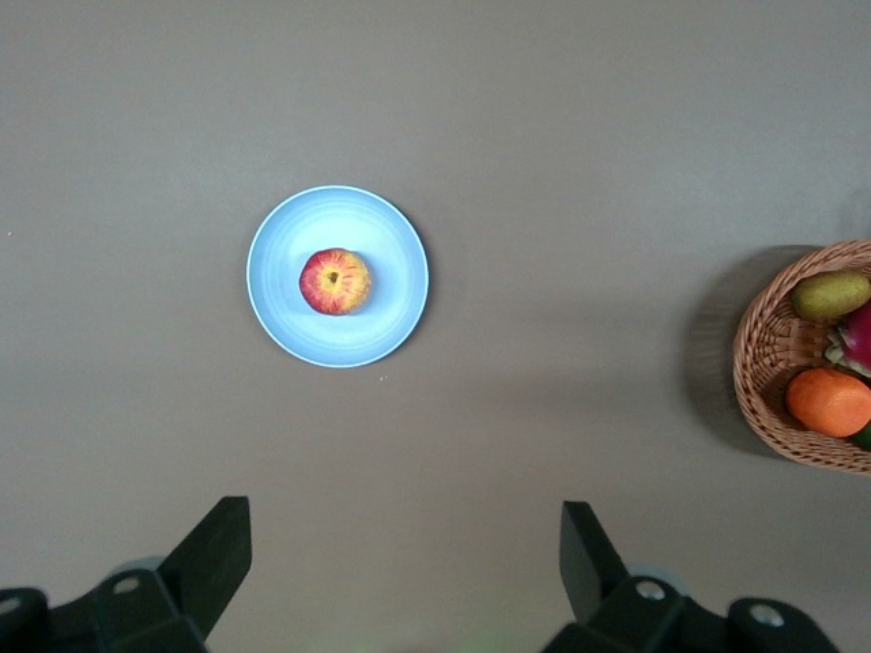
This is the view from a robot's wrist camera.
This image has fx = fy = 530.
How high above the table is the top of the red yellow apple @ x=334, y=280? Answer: approx. 6.5 centimeters
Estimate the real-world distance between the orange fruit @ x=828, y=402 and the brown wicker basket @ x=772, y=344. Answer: approx. 8.0 centimeters
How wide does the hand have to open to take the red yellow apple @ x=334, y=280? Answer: approx. 7.2 centimeters
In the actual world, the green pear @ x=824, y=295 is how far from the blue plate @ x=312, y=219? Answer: approx. 53.9 centimeters
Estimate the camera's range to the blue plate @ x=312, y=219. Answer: approx. 57.8 centimeters
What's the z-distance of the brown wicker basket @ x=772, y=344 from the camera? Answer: approx. 58.9 centimeters
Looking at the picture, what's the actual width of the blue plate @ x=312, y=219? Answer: approx. 19.7 centimeters
